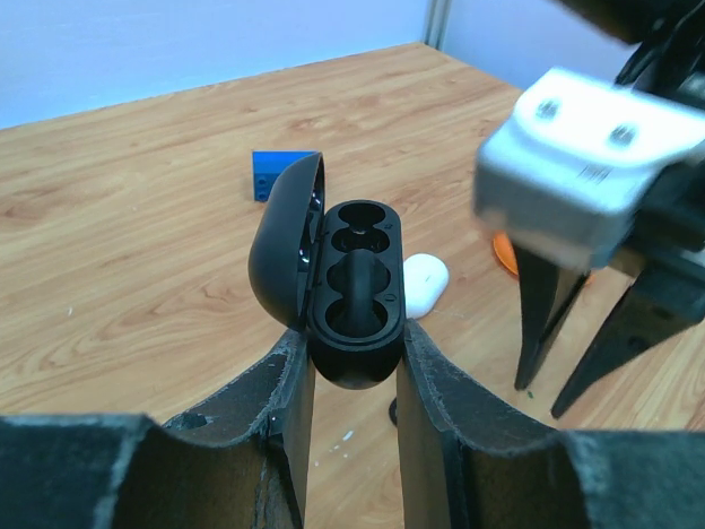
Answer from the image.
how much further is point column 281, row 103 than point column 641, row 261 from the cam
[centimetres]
47.2 centimeters
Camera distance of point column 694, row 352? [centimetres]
38.0 centimeters
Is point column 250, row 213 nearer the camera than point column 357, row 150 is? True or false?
true
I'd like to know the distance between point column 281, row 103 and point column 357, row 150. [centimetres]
14.1 centimeters
